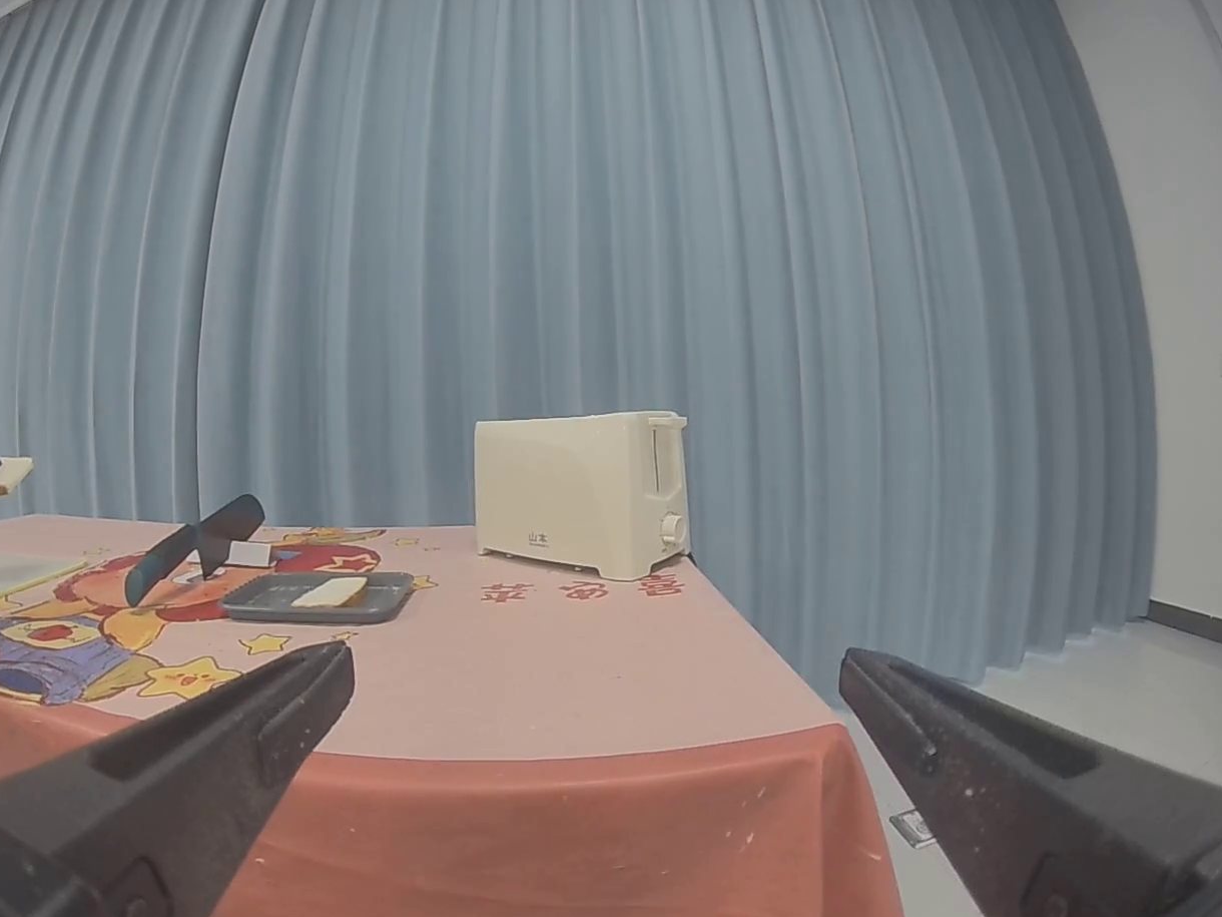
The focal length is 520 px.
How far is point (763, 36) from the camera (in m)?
1.356
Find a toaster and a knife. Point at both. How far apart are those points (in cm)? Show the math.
Toaster: pixel (591, 492), depth ≈ 50.0 cm
Knife: pixel (236, 519), depth ≈ 52.3 cm
Offset across the image ≈ 41.6 cm
Depth offset = 52.3 − 50.0 = 2.3 cm
Distance = √(offset across the image² + depth offset²) = √(41.6² + 2.3²) = 41.7 cm
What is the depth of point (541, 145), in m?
1.314
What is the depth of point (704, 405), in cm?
132.0
